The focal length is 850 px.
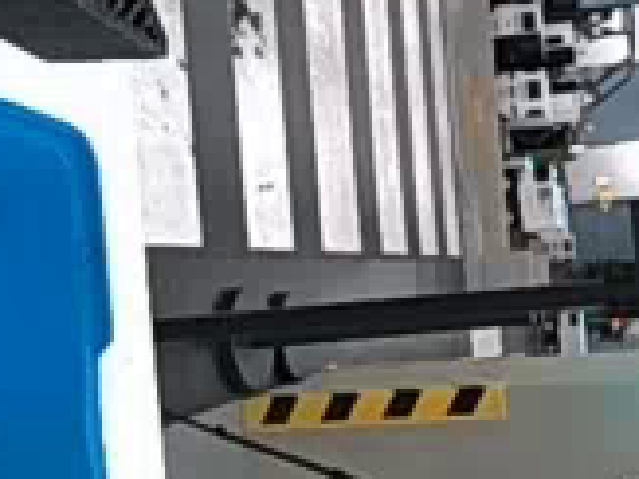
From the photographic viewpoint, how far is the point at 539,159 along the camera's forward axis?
27.224 ft

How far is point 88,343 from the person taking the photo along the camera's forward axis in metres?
0.488

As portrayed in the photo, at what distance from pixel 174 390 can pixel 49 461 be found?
73.34 inches

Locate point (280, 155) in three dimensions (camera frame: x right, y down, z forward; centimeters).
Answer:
(-12.5, -29.8, 314.1)

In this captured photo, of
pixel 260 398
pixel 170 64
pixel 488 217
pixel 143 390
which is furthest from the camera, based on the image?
pixel 488 217

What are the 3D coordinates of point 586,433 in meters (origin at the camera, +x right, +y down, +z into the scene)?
(0.753, 0.551, 2.303)

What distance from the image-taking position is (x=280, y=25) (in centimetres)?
322.3

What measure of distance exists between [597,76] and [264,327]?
6.946 meters

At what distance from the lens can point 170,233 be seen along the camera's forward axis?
91.79 inches

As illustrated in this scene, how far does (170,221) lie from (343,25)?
1.963 meters

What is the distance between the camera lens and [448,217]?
20.801ft

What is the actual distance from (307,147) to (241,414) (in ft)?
3.888

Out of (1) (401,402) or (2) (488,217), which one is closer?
(1) (401,402)

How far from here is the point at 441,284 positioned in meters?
5.886

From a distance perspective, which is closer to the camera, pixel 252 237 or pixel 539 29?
pixel 252 237

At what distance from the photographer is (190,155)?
2487mm

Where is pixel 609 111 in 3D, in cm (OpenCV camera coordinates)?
(277.3, -123.1, 789.1)

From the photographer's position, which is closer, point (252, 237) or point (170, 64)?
point (170, 64)

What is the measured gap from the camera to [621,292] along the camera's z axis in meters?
1.563

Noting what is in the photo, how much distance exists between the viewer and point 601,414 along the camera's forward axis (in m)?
2.292

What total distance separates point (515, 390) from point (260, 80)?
1378 millimetres

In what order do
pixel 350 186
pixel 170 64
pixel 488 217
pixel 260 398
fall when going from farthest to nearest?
pixel 488 217 > pixel 350 186 > pixel 260 398 > pixel 170 64

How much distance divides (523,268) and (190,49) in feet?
16.523
